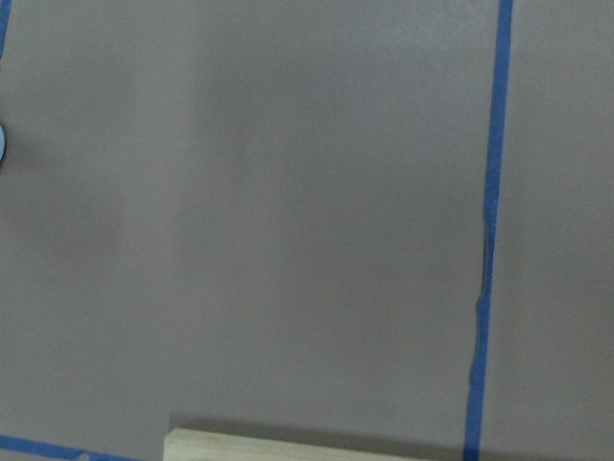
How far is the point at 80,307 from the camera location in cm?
33.2

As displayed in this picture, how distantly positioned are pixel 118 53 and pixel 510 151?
0.987ft

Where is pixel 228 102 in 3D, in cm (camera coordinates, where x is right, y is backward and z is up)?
(-5.9, -33.0, 9.4)

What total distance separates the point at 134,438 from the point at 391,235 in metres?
0.234

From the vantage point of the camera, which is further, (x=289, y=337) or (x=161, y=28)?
(x=161, y=28)

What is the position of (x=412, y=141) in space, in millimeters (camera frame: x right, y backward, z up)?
(73, -311, 61)

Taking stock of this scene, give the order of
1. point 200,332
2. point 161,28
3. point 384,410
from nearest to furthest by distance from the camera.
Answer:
point 384,410 → point 200,332 → point 161,28

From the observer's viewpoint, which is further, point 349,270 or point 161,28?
point 161,28

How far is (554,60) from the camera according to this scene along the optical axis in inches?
11.94

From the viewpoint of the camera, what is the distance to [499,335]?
29.3cm

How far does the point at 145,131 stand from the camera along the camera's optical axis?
33.7 cm

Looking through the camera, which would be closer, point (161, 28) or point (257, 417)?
point (257, 417)

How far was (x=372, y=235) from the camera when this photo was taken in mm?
309

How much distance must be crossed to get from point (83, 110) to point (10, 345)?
0.188m

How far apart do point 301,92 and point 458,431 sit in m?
0.256

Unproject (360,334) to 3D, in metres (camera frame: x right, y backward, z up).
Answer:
(0.036, -0.305, -0.073)

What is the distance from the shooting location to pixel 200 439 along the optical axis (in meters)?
0.298

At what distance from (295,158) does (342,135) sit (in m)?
0.038

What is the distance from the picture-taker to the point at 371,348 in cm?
30.3

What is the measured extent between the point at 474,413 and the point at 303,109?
0.238 metres

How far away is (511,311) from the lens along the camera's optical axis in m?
0.293

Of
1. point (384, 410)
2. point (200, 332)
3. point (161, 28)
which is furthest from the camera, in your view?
point (161, 28)

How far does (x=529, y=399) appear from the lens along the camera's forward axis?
0.942ft
